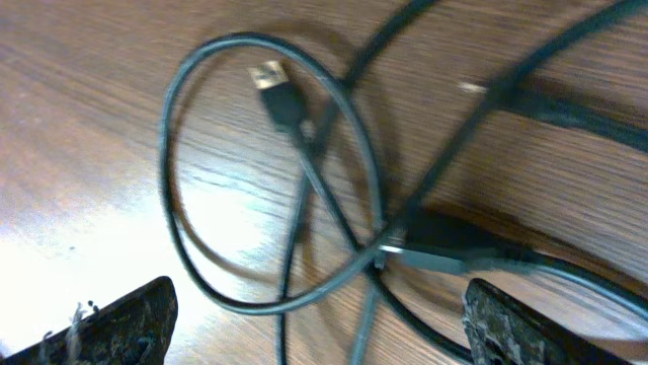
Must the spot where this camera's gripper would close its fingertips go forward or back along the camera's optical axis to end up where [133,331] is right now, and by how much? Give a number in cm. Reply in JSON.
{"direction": "back", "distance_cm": 2.2}

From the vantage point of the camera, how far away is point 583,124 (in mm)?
99

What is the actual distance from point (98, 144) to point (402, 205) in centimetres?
21.3

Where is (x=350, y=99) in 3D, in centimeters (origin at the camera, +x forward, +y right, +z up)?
(13.3, 1.2, 3.3)

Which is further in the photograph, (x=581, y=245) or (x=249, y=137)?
(x=249, y=137)

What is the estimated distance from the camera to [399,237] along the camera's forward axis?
4.68 inches

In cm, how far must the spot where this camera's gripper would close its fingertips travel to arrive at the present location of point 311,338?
8.0

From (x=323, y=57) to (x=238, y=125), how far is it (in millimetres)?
56

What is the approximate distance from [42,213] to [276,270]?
241mm

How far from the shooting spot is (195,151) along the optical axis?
0.182 meters

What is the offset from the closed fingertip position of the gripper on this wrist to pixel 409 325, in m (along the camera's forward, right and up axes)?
(0.034, 0.035, -0.022)

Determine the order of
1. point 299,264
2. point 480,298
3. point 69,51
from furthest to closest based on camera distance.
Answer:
point 69,51, point 299,264, point 480,298

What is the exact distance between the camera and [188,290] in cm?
20.1

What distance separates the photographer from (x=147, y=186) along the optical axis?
0.206m

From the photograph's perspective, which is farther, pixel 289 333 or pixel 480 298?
pixel 289 333

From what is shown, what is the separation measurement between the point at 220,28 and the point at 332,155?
88 mm

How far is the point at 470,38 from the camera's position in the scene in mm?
114

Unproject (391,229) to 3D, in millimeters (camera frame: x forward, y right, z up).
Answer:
(120, 26, -18)

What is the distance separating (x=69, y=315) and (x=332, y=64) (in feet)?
1.008

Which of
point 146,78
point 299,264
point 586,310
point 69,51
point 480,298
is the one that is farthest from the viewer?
point 69,51

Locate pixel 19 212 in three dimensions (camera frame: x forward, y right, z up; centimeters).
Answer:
(29.6, -27.4, -2.8)

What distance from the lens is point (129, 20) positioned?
0.196 metres

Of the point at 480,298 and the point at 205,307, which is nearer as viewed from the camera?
the point at 480,298

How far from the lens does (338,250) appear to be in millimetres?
149

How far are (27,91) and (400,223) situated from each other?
0.314 meters

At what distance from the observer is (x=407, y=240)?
11.7 cm

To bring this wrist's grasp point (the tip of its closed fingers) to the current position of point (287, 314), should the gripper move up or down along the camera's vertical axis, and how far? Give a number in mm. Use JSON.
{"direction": "down", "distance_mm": 34}
